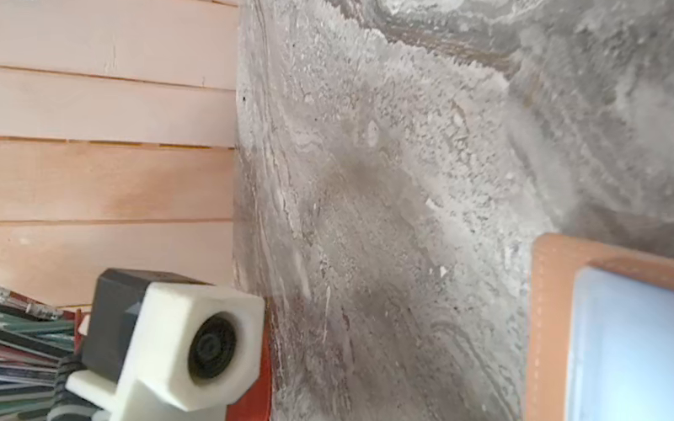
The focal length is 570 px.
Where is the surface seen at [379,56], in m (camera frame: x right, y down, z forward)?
(0.018, -0.057, 0.225)

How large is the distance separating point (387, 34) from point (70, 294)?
0.426m

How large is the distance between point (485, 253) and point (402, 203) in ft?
0.174

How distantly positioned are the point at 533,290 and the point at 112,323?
125mm

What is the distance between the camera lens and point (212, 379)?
0.575ft

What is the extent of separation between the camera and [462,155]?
0.170m

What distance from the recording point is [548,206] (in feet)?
0.445

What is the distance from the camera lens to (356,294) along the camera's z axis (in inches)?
9.83

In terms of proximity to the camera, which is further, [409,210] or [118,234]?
[118,234]

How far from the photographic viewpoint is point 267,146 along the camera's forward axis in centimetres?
38.6

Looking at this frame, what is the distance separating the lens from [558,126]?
0.132 meters

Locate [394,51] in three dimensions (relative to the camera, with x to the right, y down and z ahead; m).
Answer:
(0.022, -0.055, 0.211)

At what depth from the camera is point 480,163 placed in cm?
16.2

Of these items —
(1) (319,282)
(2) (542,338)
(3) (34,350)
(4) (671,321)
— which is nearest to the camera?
(4) (671,321)

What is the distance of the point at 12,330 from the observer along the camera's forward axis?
35.1 cm

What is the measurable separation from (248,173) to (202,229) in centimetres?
14.2

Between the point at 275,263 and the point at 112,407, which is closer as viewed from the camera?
the point at 112,407

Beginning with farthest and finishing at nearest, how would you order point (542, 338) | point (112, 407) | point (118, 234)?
point (118, 234), point (112, 407), point (542, 338)

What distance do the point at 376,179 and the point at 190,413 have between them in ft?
0.345

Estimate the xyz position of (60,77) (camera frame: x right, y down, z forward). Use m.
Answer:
(-0.219, -0.100, 0.490)

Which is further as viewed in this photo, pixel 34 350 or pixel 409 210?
pixel 34 350

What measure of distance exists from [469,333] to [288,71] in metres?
0.213

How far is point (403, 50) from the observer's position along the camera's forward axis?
204 mm
